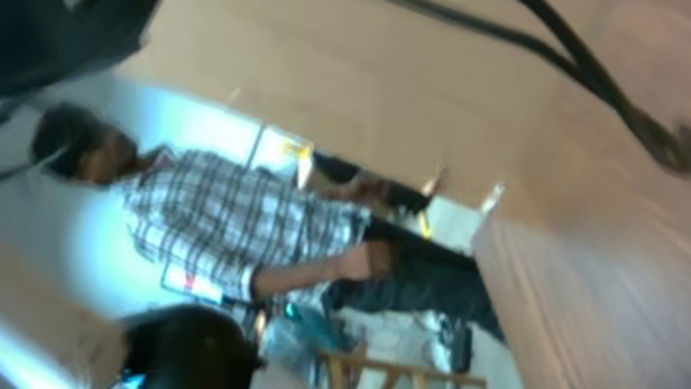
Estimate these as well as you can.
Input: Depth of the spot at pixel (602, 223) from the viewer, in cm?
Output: 70.7
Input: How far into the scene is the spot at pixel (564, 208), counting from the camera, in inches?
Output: 31.2
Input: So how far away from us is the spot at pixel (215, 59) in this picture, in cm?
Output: 90.8
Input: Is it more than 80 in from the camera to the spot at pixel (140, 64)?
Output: No
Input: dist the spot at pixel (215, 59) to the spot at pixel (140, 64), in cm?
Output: 11.2
